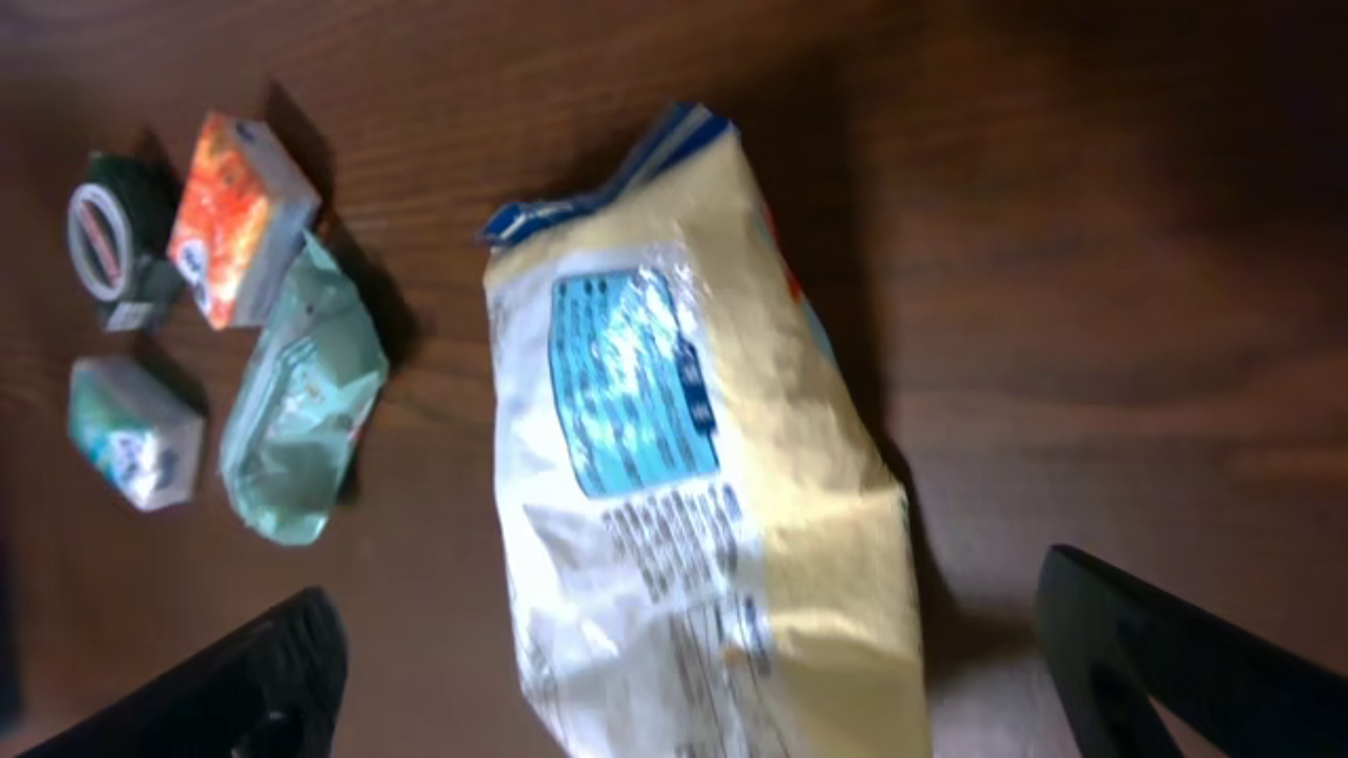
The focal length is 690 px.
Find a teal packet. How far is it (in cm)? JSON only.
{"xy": [316, 375], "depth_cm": 24.7}
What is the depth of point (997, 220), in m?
0.17
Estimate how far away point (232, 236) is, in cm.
26.7
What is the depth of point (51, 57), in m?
0.38
